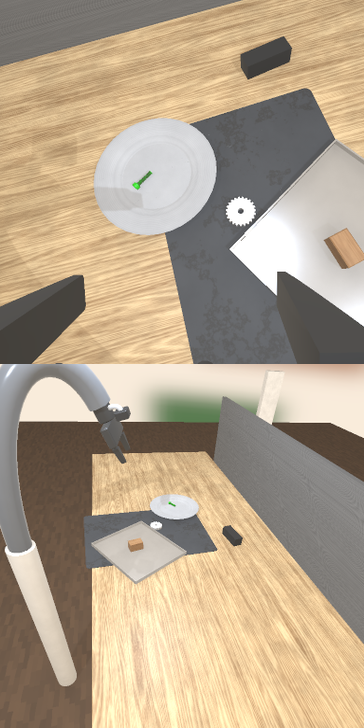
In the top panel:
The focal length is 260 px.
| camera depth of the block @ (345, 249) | 299 mm |
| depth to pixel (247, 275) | 353 mm |
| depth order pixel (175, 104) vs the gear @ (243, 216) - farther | pixel (175, 104) |
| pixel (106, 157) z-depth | 473 mm |
